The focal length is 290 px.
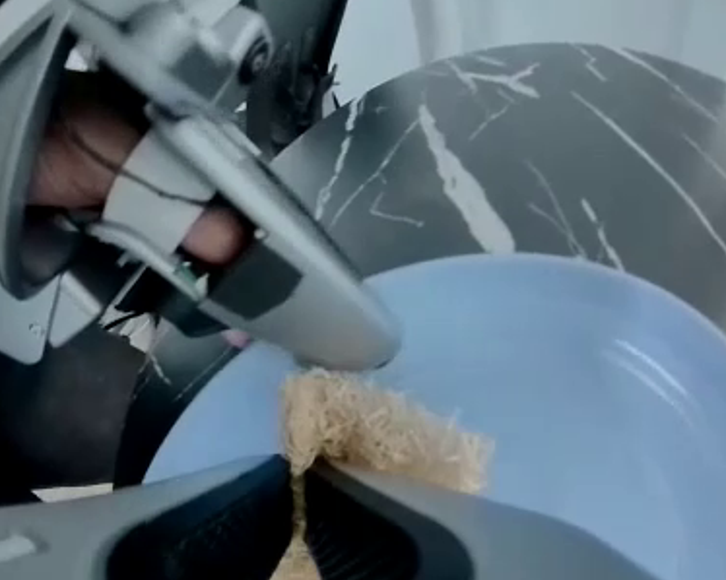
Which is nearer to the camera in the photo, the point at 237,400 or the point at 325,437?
the point at 325,437

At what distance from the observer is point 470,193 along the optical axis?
17.3 centimetres

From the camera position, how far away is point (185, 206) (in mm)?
71

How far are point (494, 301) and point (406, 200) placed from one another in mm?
94

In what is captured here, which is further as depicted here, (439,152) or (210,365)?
(439,152)

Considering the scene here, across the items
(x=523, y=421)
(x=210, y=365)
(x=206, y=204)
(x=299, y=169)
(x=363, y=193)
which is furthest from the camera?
(x=299, y=169)

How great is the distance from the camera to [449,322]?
116 mm

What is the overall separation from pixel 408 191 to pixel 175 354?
0.178 meters

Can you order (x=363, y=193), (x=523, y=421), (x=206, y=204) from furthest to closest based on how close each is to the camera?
1. (x=363, y=193)
2. (x=523, y=421)
3. (x=206, y=204)

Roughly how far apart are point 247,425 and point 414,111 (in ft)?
0.882

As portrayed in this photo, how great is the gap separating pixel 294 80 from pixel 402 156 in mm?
625

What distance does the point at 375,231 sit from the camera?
173 millimetres

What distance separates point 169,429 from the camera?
125 mm

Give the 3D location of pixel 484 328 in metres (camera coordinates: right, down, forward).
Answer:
(0.048, 0.015, 0.113)

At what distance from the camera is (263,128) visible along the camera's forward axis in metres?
0.583

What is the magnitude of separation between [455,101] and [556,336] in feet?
0.736

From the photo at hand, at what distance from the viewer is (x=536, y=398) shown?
101mm

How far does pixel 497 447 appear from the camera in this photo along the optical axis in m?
0.097

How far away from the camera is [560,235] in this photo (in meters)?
0.144

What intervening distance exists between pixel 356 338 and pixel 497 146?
0.565 feet

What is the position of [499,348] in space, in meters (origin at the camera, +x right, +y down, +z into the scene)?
(0.054, 0.022, 0.111)

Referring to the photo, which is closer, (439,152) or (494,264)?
(494,264)

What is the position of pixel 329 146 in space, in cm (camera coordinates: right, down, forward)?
(-2.6, -12.5, 24.1)
